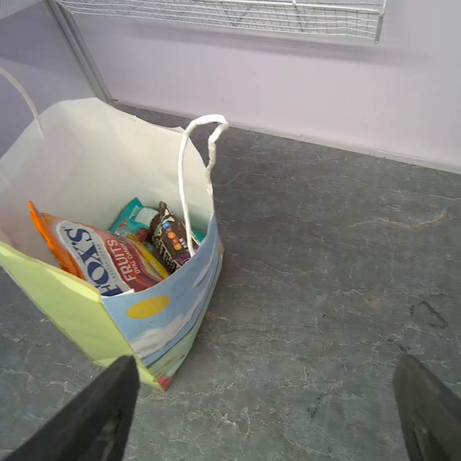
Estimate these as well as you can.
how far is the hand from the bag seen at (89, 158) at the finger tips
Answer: 32 centimeters.
